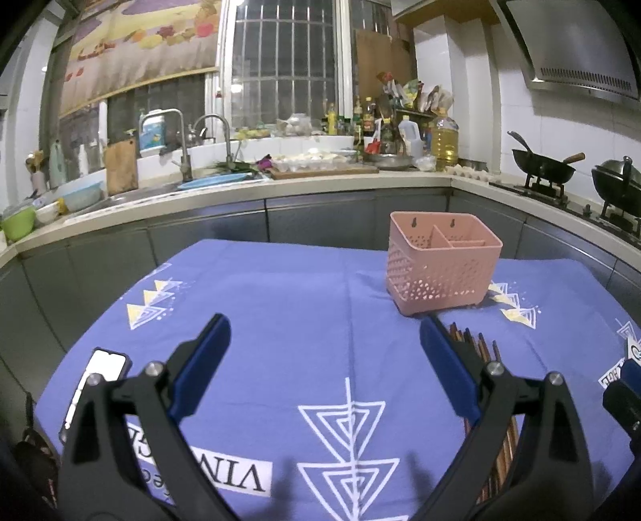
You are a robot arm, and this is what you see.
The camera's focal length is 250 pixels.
| camera depth of the holder | 29.4 centimeters |
| sensor-to-point at (496, 148) distance | 104.7 centimeters |
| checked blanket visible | 0 |
